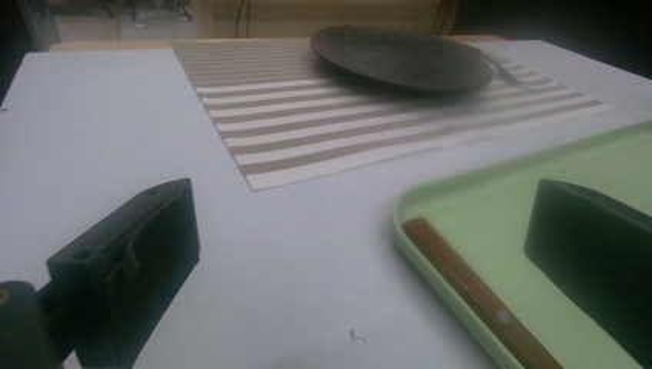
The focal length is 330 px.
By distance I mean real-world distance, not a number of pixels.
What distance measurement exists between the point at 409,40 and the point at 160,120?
34.8cm

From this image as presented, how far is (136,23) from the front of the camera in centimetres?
263.2

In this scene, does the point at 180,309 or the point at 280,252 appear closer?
the point at 180,309

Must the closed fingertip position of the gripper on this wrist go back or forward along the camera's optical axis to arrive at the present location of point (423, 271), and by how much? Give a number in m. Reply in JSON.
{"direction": "forward", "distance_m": 0.044}

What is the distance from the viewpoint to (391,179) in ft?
0.75

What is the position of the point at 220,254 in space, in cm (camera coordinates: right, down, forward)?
(-5.1, 3.4, 16.2)

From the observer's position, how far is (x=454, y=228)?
0.635 ft

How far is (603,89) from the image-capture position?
457 mm

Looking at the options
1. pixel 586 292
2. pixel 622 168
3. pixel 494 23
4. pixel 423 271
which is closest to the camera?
pixel 586 292

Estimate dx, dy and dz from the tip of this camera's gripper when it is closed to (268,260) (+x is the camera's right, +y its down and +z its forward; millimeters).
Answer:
(-38, 35, 51)

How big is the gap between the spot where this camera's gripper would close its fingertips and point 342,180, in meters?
0.11

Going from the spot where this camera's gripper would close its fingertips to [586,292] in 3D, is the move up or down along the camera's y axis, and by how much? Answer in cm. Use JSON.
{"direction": "down", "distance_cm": 2.3}

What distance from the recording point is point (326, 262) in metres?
0.17

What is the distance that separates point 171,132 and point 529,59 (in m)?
0.56

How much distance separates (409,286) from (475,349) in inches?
1.46

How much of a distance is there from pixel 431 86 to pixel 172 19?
3162 mm

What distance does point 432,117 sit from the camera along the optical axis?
0.31 meters

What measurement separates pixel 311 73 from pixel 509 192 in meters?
0.23

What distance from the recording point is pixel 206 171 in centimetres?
20.9

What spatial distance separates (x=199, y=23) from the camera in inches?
64.67

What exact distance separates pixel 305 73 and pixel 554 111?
0.28 meters

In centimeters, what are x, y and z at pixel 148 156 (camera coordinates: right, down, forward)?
(-11.3, -1.8, 21.3)

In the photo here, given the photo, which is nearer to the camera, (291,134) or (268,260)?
(268,260)

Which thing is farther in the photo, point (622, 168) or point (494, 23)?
point (494, 23)

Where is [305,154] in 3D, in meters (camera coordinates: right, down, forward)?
(-0.014, -0.021, 0.237)

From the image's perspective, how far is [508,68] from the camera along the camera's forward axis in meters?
0.48

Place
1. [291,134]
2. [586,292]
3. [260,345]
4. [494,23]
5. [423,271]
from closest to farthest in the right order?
[586,292] < [260,345] < [423,271] < [291,134] < [494,23]
